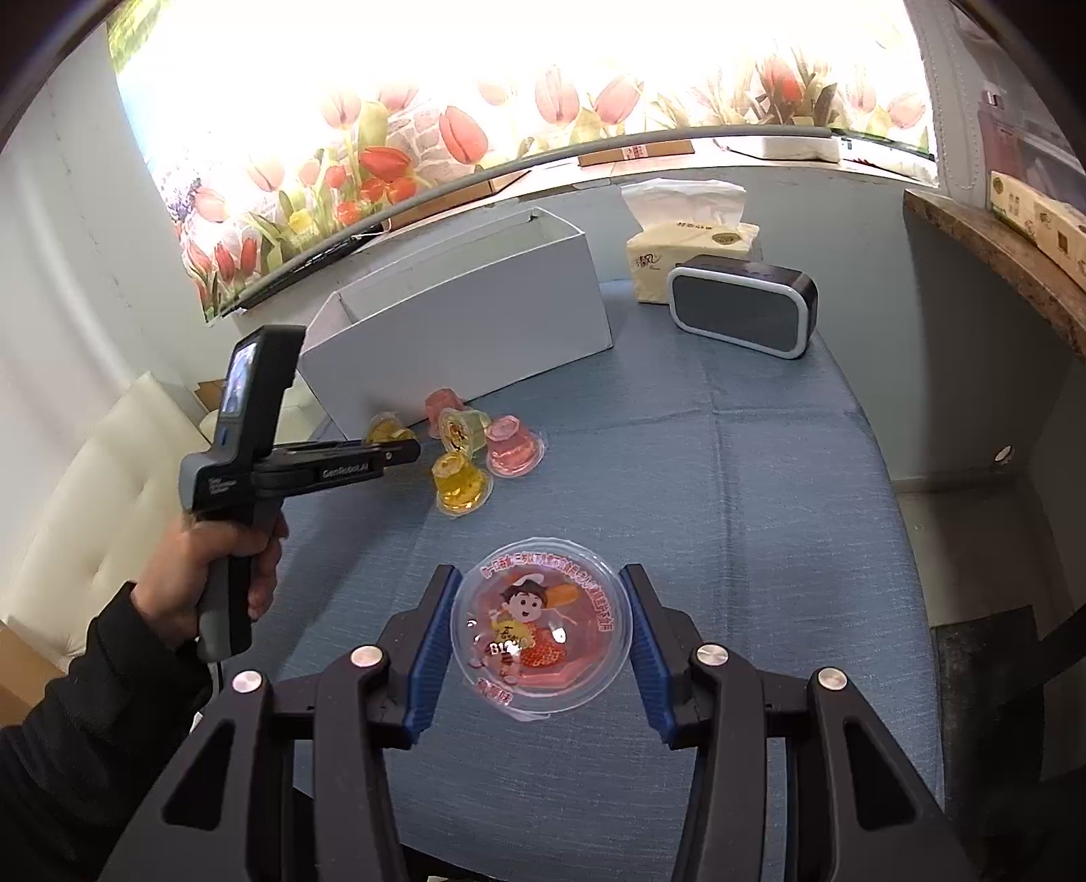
Is the statement that the white box at column 499, row 304 outsizes the yellow cup at column 461, row 485 in real life untrue?
A) no B) yes

A

In a largest-first ranking, would it be wrong to place the white box at column 499, row 304 behind the yellow cup at column 461, row 485?
A) no B) yes

B

